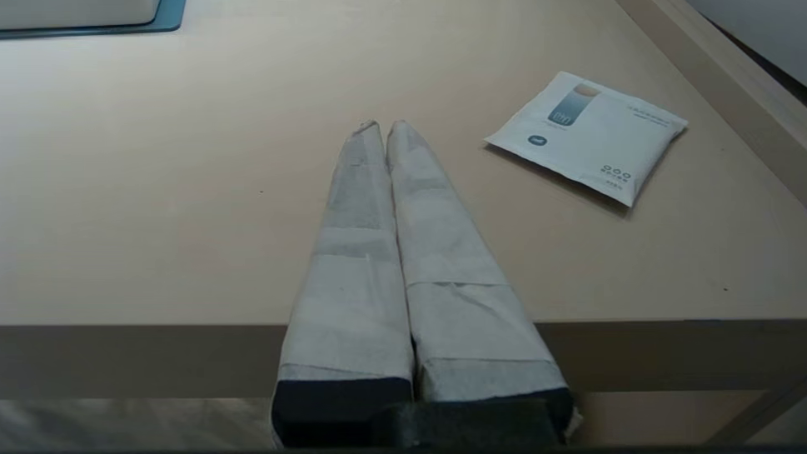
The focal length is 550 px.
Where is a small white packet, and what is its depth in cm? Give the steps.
Position in the image: (590, 132)
Edges: (527, 104), (655, 162)
Size in pixels = sqrt((655 - 527)^2 + (162 - 104)^2) = 141 px
Physical size: about 9.5 cm
Distance from the camera = focal length * physical size / size in pixels = 550 * 9.5 / 141 = 37.1 cm
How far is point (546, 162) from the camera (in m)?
0.358
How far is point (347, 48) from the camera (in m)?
0.474
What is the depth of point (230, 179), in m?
0.350
